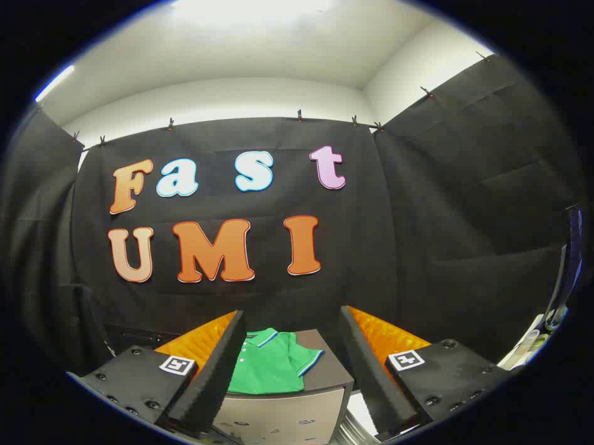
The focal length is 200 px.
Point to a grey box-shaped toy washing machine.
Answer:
(286, 414)

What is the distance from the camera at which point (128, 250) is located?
83.6 cm

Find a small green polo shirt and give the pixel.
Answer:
(270, 366)

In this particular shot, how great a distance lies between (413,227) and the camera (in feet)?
3.659

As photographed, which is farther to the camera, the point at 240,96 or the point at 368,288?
the point at 240,96

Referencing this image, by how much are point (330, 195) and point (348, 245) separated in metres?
0.357

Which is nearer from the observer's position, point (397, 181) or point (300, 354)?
point (300, 354)

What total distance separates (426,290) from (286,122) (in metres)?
1.560

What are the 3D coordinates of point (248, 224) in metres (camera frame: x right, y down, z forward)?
(-0.253, 0.013, 1.030)

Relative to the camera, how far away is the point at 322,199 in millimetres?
1174

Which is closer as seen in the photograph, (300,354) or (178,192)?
(300,354)

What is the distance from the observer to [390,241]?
4.023 ft

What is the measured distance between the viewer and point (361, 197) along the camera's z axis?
1247mm

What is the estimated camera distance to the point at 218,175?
1057 mm

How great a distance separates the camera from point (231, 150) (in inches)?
43.71

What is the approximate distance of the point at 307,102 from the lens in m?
1.740

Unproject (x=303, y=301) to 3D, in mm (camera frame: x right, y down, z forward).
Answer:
(40, 493, 1019)

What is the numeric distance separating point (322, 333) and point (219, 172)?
1.219 metres

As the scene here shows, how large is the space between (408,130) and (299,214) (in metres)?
1.039
